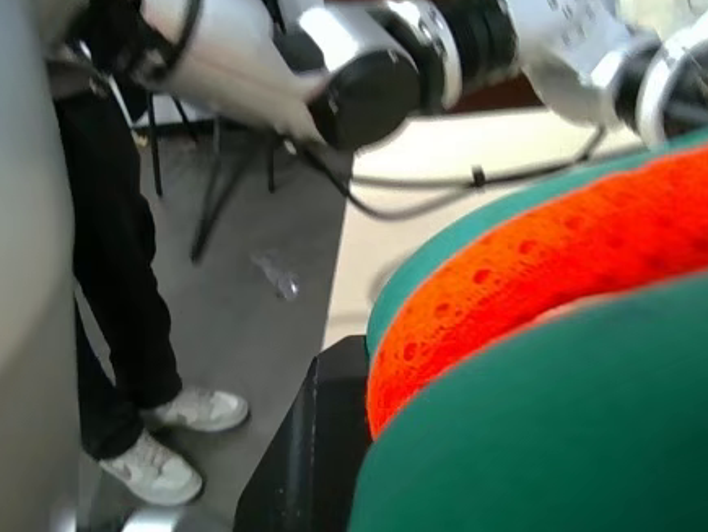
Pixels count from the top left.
Question: So how far away from us is point (567,196) in this picture?
A) 3.5 inches B) 1.6 inches C) 2.4 inches D) 1.1 inches
Answer: C

Question: farther from camera: point (345,251) than point (694,119)?
A) No B) Yes
Answer: B

Question: please estimate depth for point (459,451)
A) 5.1 inches B) 3.2 inches C) 2.0 inches
Answer: C

Question: Point (526,340) is how far from the camera?
A) 1.1 inches B) 2.1 inches
Answer: B

